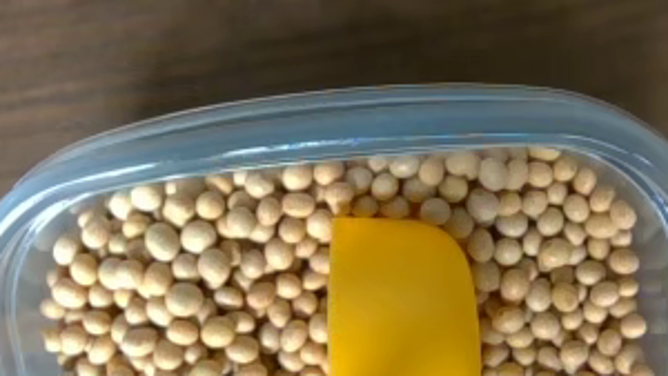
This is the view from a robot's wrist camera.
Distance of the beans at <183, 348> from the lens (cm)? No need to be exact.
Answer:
roughly 16 centimetres
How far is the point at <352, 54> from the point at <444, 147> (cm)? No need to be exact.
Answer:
roughly 7 centimetres
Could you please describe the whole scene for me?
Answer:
A clear plastic container holds many small, round, pale beige beans. A flat yellow object with a rounded corner extends into view from the bottom edge, over the beans. Dark brown wood grain is visible beyond the container's rim.
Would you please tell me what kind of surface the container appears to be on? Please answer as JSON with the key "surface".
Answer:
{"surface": "dark brown surface with a wood grain"}
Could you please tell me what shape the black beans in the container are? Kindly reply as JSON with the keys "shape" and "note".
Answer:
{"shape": "round", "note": "The beans are pale beige rather than black."}
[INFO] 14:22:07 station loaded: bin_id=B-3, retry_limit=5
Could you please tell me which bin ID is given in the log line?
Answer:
The bin ID in the log line is B-3.
